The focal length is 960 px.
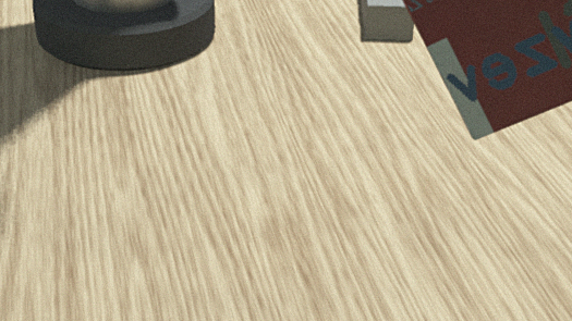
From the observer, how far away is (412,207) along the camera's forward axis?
1.891ft

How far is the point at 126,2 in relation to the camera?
2.366 ft

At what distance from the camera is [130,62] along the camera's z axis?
715mm

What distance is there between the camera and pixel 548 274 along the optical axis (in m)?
0.523

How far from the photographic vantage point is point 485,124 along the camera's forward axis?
263mm

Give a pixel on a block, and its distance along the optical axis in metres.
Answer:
[384, 7], 0.761 metres
